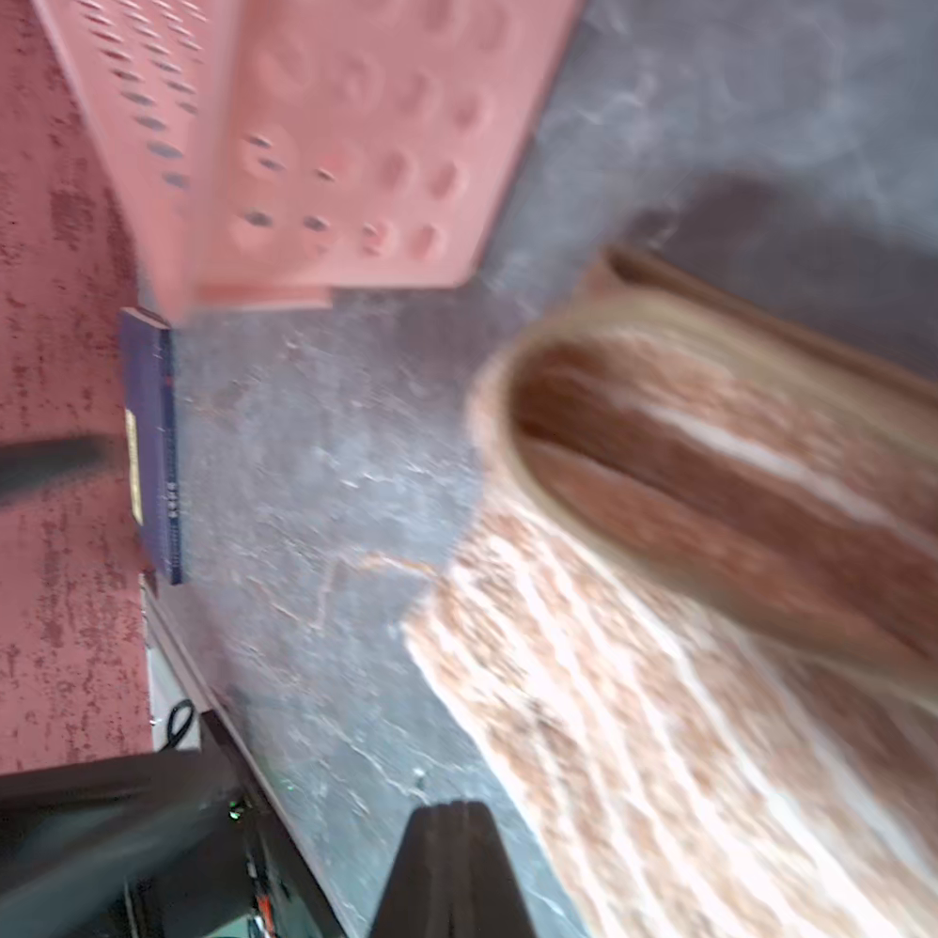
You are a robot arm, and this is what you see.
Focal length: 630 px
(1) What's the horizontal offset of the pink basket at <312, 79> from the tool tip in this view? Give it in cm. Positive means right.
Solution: -2.6
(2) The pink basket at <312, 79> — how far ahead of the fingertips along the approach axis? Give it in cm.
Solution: 8.0
